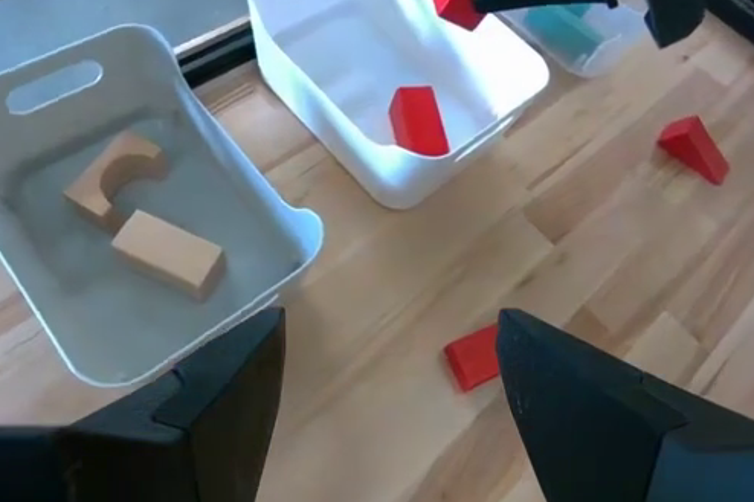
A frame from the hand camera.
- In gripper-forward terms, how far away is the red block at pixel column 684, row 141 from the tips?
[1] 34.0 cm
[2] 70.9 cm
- [1]
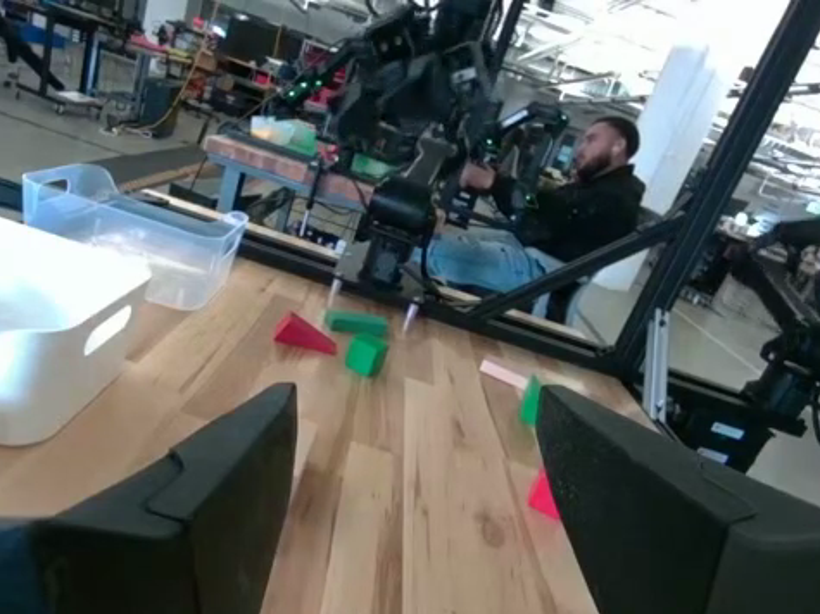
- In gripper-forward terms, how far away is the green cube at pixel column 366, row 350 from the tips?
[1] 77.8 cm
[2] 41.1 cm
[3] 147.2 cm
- [2]
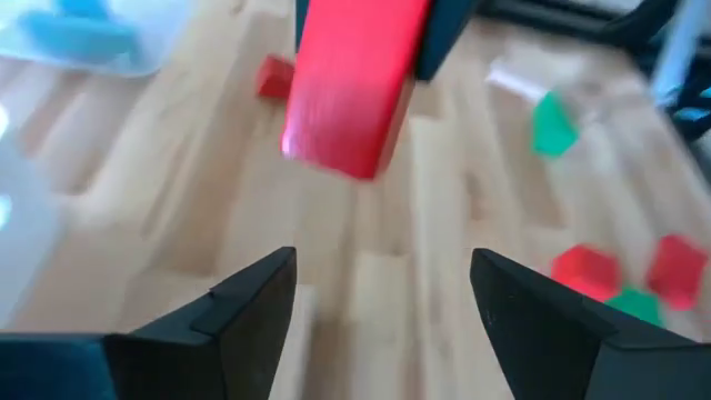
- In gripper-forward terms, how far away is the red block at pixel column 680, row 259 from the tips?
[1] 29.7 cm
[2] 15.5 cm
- [2]
